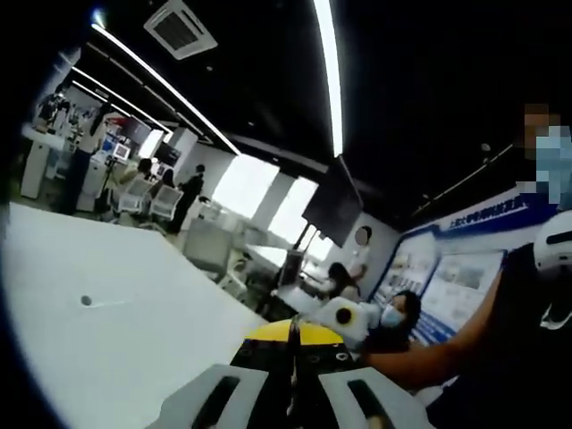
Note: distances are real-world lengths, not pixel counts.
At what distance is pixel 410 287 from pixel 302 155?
137.69 inches

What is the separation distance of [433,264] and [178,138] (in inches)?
273.36

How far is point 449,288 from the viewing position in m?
1.454

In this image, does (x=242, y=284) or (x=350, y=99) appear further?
(x=350, y=99)

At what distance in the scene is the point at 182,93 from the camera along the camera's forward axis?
7.956 feet

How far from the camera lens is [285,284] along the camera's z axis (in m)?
1.068

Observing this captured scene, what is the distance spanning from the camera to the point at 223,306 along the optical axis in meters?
0.756

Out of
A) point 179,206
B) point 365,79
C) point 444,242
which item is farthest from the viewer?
point 179,206

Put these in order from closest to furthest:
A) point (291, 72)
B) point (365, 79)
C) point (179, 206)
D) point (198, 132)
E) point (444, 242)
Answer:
point (365, 79)
point (291, 72)
point (444, 242)
point (179, 206)
point (198, 132)

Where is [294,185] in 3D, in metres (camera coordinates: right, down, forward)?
(-0.032, -1.312, 5.065)

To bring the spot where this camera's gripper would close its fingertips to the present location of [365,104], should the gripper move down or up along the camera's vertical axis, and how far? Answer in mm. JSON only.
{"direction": "up", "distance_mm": 1595}

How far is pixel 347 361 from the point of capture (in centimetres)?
6.2

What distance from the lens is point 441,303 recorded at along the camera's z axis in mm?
1455

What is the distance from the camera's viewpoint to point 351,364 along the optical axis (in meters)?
0.060

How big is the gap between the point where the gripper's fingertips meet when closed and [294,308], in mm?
844

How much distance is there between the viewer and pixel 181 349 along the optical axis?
385mm

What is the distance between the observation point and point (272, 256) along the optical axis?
2.568 metres

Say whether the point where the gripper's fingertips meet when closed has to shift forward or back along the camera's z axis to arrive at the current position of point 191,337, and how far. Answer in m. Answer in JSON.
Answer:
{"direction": "forward", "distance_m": 0.335}

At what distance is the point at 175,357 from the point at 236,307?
0.474 m

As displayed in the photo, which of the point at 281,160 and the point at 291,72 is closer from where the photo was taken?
the point at 291,72

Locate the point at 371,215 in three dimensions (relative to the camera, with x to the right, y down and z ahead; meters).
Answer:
(1.912, -0.447, 4.510)

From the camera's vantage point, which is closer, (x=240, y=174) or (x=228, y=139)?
(x=228, y=139)

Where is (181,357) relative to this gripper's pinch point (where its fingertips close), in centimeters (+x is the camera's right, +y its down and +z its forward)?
(-30.4, 28.2, 23.6)

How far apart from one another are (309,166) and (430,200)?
8.976ft

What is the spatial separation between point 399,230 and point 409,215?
21.65 inches

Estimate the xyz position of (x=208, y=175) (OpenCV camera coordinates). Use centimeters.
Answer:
(-271.9, -181.1, 528.4)

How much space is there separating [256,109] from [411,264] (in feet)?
13.117
